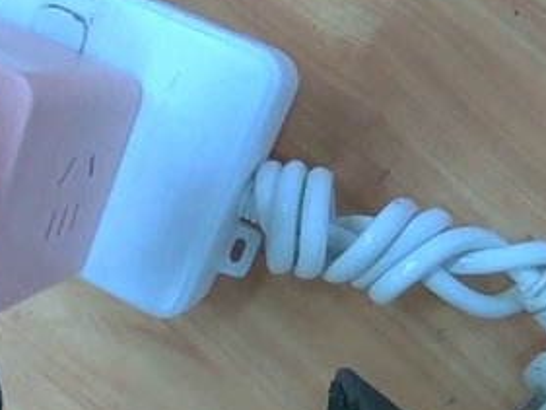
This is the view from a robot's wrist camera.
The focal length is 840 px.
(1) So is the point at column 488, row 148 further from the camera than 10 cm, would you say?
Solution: yes
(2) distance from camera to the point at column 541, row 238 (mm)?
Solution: 250 mm
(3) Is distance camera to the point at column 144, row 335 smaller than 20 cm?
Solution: no
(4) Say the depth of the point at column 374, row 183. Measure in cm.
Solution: 25.7 cm
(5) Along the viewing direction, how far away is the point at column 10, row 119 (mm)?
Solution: 159 mm
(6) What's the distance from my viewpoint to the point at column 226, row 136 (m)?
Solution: 0.216 m
